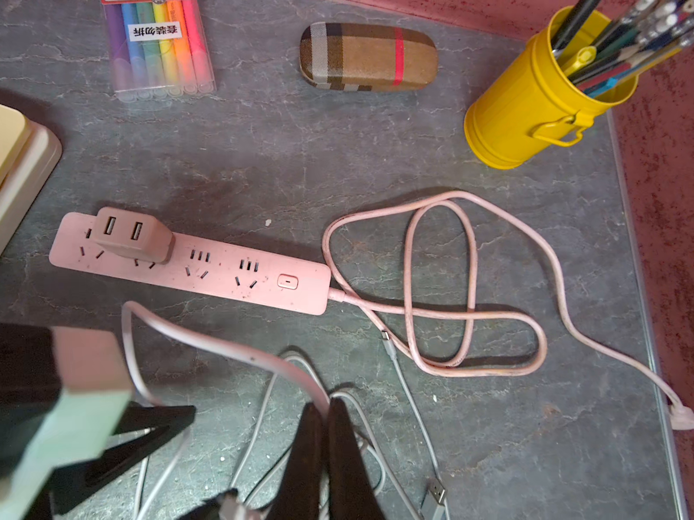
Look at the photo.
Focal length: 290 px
How far does point x=554, y=276 lie from the point of view of this shot? (in cm) Number only.
36.8
Estimate how far from the lens point x=288, y=73 is. (in cm) Number only.
32.7
What's the distance from my viewpoint to point x=653, y=86? (in cm) Number only.
47.0
From point x=653, y=86, how far is point x=596, y=347? (in cm) Number only.
38.4
Please compare point x=596, y=347 and point x=194, y=64 and say which is nearer to the camera.
point x=194, y=64
Distance from camera to point x=505, y=405 minus distance to point x=639, y=25: what is it? (in cm) Number only.
10.7
How far would I have to move to get from point x=554, y=276 to point x=194, y=64 in a straight line? (in cm) Number only.
45.6
